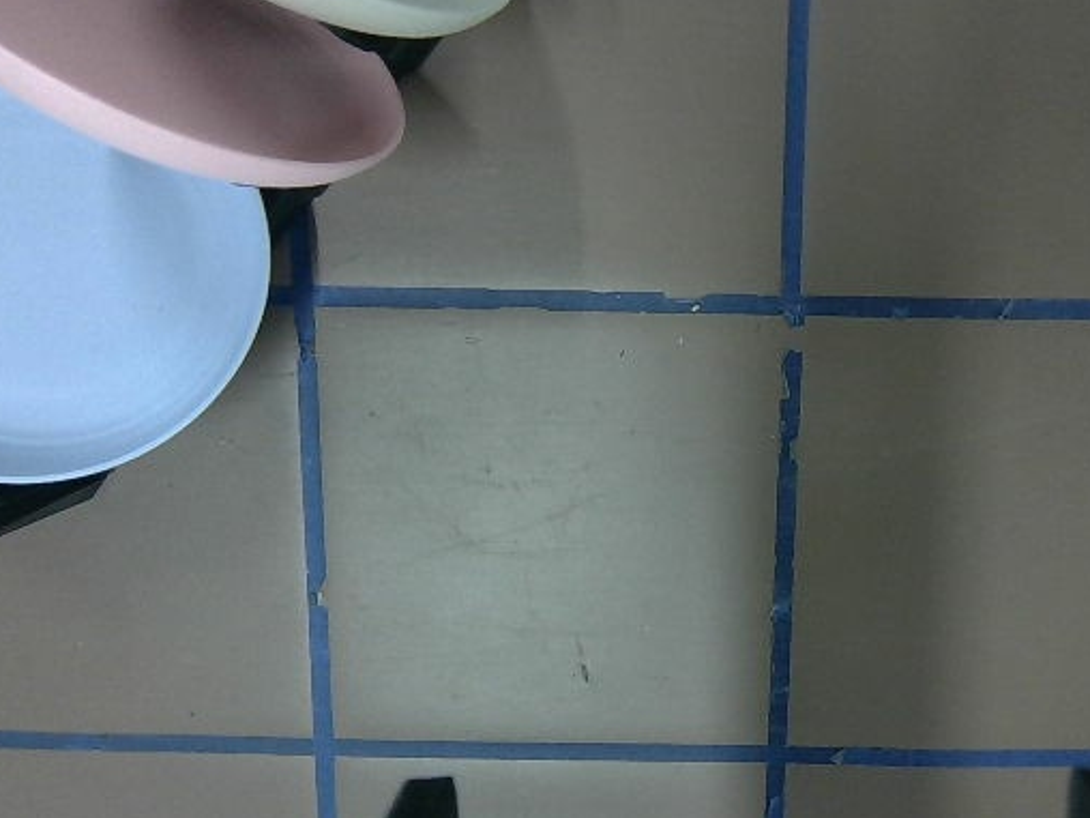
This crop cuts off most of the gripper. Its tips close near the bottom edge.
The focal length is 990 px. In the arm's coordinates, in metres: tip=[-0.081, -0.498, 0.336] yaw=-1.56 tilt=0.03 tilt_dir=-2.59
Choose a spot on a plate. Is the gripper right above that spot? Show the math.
Plate: pixel (125, 263)
Going straight down, the gripper lands at: (695, 456)
Offset right in the picture ≈ -0.265 m
Offset up in the picture ≈ 0.103 m
Picture right, in the arm's axes = (cos(yaw), sin(yaw)) = (cos(-1.56), sin(-1.56)) = (0.011, -1.000)
Picture up, in the arm's axes = (-sin(yaw), cos(yaw)) = (1.000, 0.011)
Move = offset right * picture right + offset up * picture up = -0.265 * (0.011, -1.000) + 0.103 * (1.000, 0.011) = (0.100, 0.266) m
Target = tip + move = (-0.081, -0.498) + (0.100, 0.266) = (0.019, -0.232) m
Length of the move = sqrt(0.100^2 + 0.266^2) = 0.284 m
Lined up (within 0.02 m)? 0.284 >= 0.02, so no
